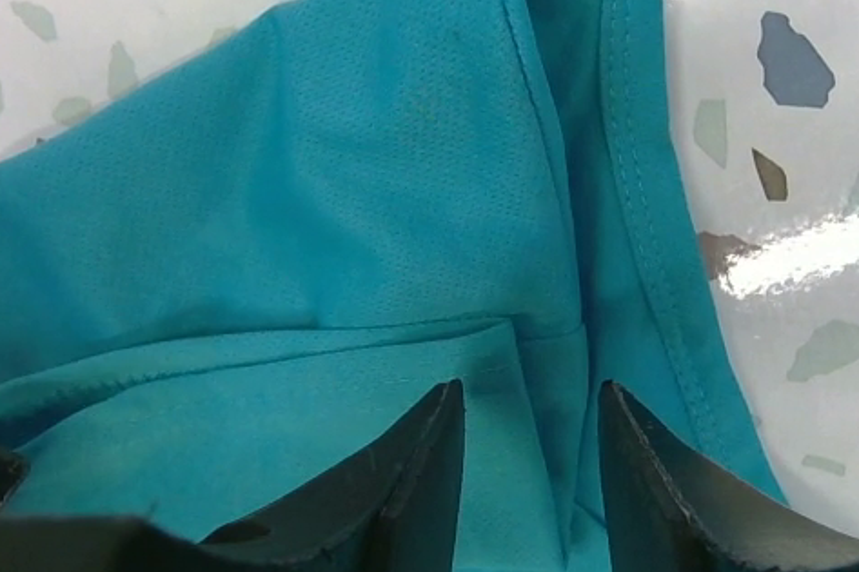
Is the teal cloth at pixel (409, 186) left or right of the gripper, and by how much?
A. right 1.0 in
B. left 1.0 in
B. left 1.0 in
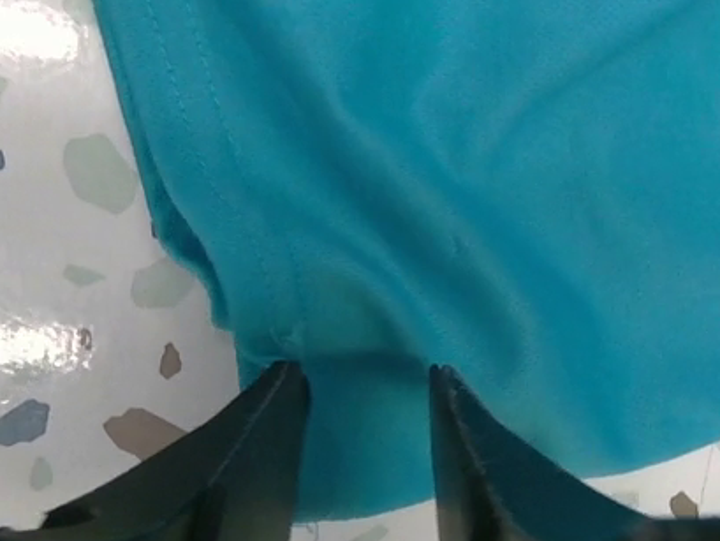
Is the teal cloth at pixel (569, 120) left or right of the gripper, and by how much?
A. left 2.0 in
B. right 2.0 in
B. right 2.0 in
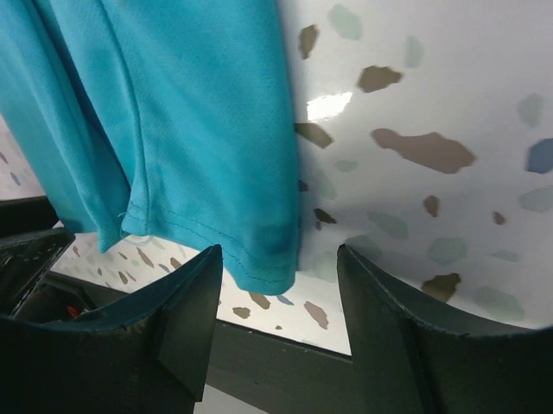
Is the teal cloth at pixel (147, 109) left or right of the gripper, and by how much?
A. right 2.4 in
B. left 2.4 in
B. left 2.4 in
